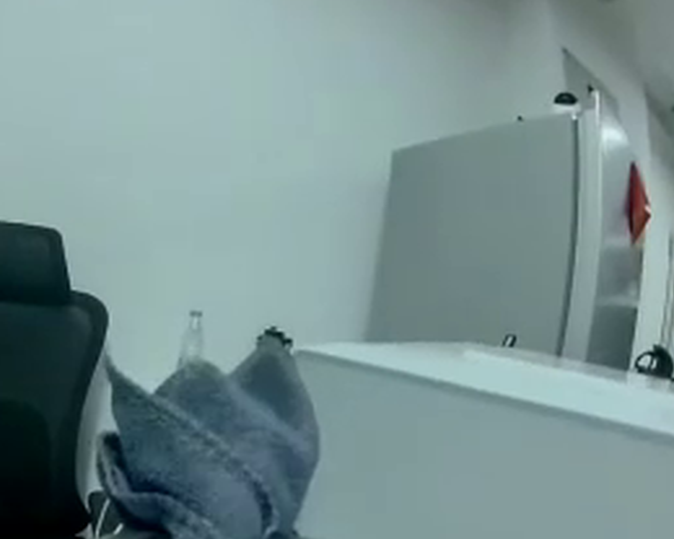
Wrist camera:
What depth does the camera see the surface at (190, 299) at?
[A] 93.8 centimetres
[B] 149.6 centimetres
[A]
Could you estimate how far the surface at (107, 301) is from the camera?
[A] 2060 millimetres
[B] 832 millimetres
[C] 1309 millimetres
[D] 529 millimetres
[B]
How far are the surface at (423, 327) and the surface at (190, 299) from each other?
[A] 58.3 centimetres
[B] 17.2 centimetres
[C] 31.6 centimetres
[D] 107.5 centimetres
[A]
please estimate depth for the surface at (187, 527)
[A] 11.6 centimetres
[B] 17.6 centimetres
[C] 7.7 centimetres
[C]
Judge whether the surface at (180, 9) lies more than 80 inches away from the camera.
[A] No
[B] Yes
[A]
